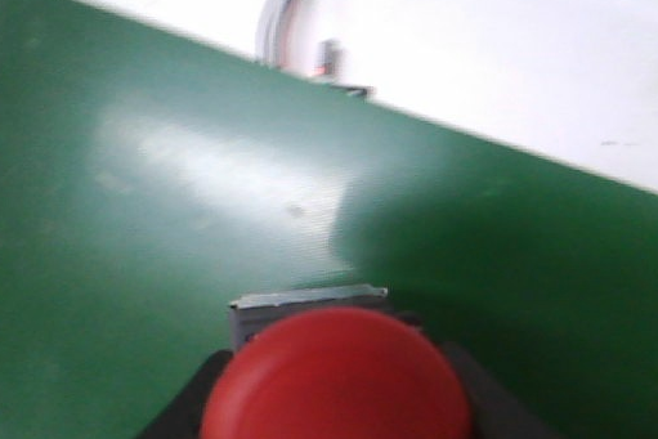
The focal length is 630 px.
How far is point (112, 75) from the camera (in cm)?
20.0
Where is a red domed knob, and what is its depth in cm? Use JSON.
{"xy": [336, 425], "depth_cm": 7.9}
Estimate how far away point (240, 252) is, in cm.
19.6
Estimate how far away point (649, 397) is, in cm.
18.3
